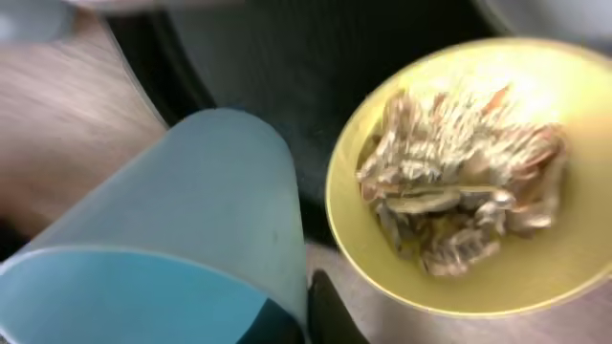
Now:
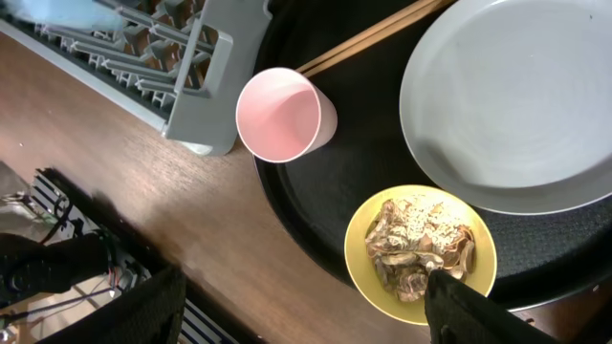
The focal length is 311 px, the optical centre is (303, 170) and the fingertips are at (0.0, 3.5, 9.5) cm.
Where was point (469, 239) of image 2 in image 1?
[561, 152]
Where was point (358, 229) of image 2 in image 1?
[346, 159]
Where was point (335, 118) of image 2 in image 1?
out of view
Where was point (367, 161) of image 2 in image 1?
[349, 13]
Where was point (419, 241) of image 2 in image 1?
[461, 165]
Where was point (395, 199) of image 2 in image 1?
[413, 88]
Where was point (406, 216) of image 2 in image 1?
[437, 120]
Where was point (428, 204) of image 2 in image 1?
[482, 91]
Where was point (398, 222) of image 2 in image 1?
[420, 133]
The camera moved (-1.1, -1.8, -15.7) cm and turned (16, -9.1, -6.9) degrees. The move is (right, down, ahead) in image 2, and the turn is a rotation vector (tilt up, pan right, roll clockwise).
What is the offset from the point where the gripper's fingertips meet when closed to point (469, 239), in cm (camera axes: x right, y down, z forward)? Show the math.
Same point in image 1: (561, 152)
Lens distortion: small
Corrected for the turn = (561, 152) rotated by (-16, 9.1, 6.9) degrees = (667, 287)
Disparity in x = 667 - 469 = 198 px
Pixels from centre = 667 - 303 = 364 px
Depth = (focal length · move right - pixels from centre · move ahead) / disparity = (311 · (-1.1) - 364 · (-15.7)) / 198 = (-342.1 - (-5714.8)) / 198 = 5372.7 / 198 = 27.1 cm
Right of the camera ≈ 14.7 cm
Down from the camera ≈ 6.0 cm
Offset = (right, down, depth) - fingertips = (14.7, 6.0, 27.1) - (0.0, 3.5, 9.5) = (14.7, 2.5, 17.6) cm
Is that point where the fingertips would close? no
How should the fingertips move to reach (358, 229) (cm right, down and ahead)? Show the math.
Same point in image 1: (346, 159)
Lens distortion: small
Corrected for the turn = (346, 159) rotated by (-16, 9.1, 6.9) degrees = (396, 257)
Disparity in x = 396 - 358 = 38 px
Pixels from centre = 396 - 303 = 93 px
Depth = (focal length · move right - pixels from centre · move ahead) / disparity = (311 · (-1.1) - 93 · (-15.7)) / 38 = (-342.1 - (-1460.1)) / 38 = 1118 / 38 = 29.4 cm
Right of the camera = (x - centre x) · depth / focal length = (358 - 303) · 29.4 / 311 = 5.2 cm
Down from the camera = (y - centre y) · depth / focal length = (229 - 170) · 29.4 / 311 = 5.6 cm
Offset = (right, down, depth) - fingertips = (5.2, 5.6, 29.4) - (0.0, 3.5, 9.5) = (5.2, 2.1, 19.9) cm
Is that point where the fingertips would close? no
